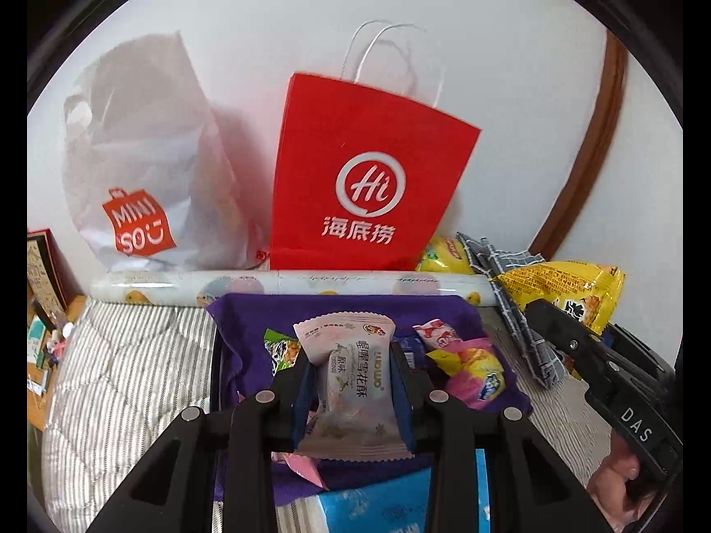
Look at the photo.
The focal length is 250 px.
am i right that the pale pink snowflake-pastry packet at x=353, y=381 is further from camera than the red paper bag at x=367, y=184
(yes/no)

No.

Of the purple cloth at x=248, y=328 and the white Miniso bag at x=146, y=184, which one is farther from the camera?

The purple cloth is further.

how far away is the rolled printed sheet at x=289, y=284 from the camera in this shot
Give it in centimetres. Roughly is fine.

Its depth is about 29 cm.

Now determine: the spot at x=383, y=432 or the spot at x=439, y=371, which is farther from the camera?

I think the spot at x=439, y=371.

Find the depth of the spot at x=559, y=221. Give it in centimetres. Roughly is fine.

Approximately 49 cm.

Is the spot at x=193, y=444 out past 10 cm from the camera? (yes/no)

No.

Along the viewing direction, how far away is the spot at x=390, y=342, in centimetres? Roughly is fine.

Roughly 11 cm from the viewpoint.

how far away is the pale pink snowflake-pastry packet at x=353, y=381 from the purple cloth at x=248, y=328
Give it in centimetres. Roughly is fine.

I get 20 cm.

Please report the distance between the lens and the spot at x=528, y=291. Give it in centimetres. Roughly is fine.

12 cm or so.

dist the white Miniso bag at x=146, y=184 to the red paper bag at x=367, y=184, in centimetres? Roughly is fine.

approx 25 cm

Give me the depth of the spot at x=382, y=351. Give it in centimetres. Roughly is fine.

Somewhere near 11 cm.

